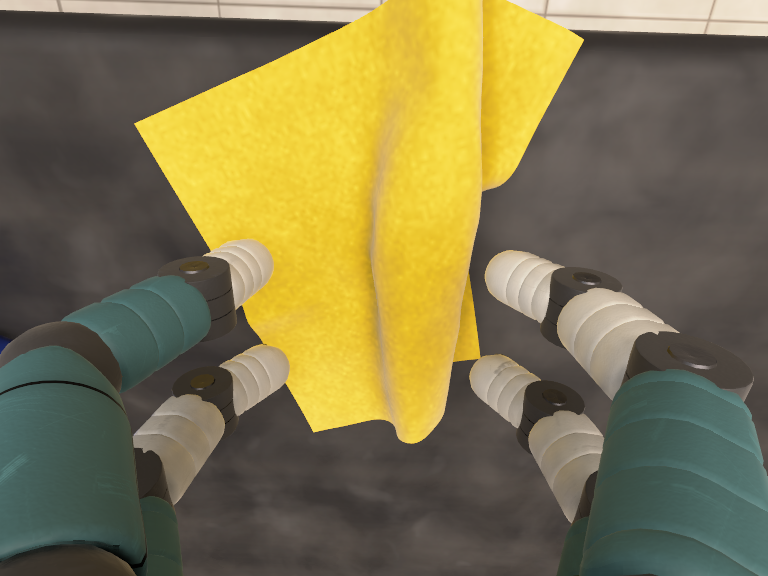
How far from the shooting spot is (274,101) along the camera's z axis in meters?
0.16

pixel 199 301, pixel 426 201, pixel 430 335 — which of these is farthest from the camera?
pixel 430 335

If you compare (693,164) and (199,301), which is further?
(693,164)

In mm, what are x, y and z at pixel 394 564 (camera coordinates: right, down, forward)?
(7, 179, 278)

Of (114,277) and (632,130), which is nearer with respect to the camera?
(632,130)

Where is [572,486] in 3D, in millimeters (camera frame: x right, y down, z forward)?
(43, 46, 99)

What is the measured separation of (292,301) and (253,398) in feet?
0.23

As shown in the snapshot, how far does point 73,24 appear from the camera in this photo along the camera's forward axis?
0.511 ft

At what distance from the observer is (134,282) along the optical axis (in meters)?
0.20

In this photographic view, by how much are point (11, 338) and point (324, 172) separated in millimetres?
178

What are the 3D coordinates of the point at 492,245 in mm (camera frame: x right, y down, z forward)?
(46, -18, 183)

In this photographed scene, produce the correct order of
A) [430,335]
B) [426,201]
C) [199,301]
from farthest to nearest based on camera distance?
[430,335] → [426,201] → [199,301]

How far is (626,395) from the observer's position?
7.0 cm

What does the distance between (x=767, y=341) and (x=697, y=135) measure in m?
0.11

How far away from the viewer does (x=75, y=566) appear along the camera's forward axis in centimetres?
4.0

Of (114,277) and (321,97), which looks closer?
(321,97)

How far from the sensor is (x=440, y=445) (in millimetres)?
233

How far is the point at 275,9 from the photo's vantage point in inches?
31.30

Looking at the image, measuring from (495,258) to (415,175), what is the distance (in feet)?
0.15

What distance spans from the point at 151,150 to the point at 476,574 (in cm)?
30.6

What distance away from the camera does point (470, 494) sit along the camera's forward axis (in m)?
0.25

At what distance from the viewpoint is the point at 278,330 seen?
0.660 feet

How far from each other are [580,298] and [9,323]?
25.0 centimetres
